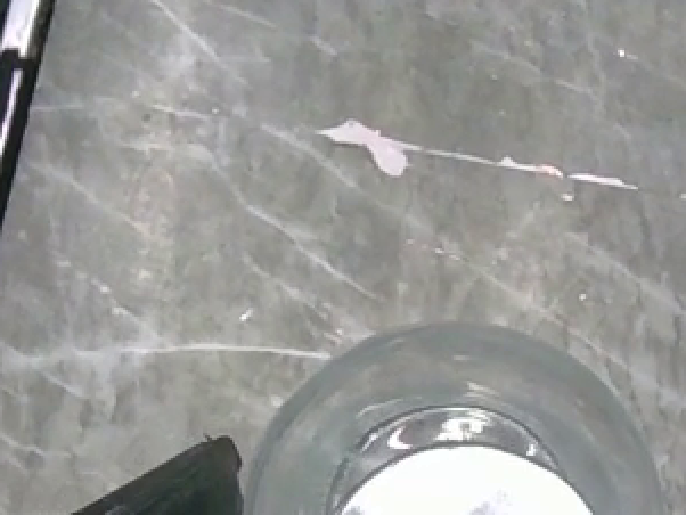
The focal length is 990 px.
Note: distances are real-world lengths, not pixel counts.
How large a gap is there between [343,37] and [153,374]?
5.44 inches

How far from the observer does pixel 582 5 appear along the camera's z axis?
0.367 m

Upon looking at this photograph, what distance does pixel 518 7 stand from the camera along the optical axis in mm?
369

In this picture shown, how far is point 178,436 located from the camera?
0.347 metres

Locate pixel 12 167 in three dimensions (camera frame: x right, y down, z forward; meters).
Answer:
(-0.113, -0.030, 0.373)

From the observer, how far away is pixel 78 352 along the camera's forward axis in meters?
0.357

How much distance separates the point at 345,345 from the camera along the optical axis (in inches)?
13.72

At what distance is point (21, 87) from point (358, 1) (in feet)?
0.406

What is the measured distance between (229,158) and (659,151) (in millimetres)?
155

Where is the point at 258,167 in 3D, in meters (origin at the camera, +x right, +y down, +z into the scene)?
(-0.028, -0.031, 0.365)

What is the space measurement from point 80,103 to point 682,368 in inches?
9.20

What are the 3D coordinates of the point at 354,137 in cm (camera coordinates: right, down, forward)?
(0.6, -4.2, 36.4)

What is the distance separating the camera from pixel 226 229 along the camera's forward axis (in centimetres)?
36.1

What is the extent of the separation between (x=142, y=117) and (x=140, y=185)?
2.5 centimetres

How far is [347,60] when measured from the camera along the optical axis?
371 mm

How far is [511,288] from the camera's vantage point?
0.348m

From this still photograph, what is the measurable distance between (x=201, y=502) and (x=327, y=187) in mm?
235

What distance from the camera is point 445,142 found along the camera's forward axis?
361mm
